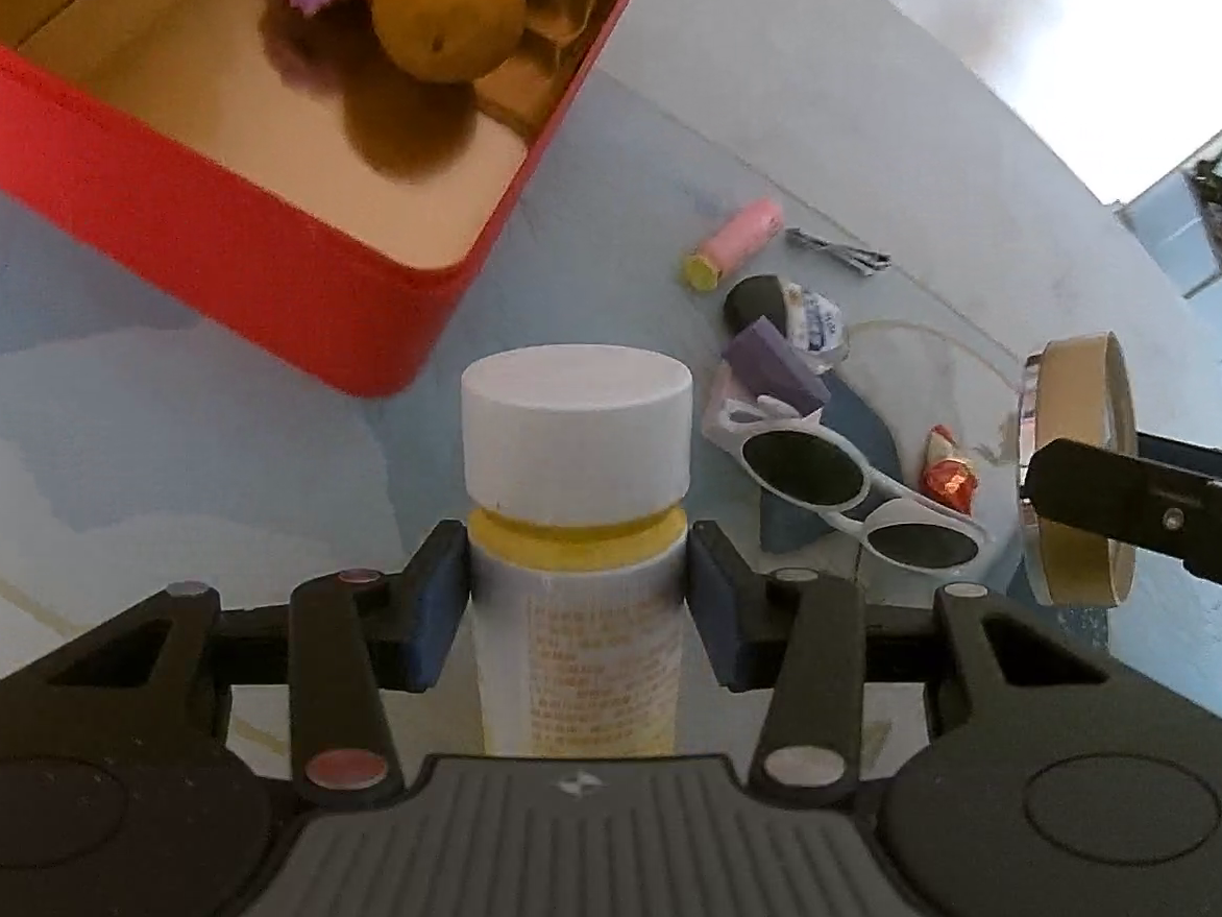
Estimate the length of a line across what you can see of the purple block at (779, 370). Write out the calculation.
Actual size ≈ 2.3 cm
Endpoints: (749, 398), (798, 354)
Size in pixels = √((798 - 749)² + (398 - 354)²) = 66 px
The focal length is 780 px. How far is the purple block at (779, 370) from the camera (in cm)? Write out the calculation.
Depth = focal length · actual size / size in pixels = 780 · 2.3 / 66 = 27.2 cm
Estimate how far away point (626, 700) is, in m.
0.120
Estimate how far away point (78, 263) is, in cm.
19.5
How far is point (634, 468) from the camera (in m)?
0.121
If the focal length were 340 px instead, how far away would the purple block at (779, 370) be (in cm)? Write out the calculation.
Depth = focal length · actual size / size in pixels = 340 · 2.3 / 66 = 11.8 cm
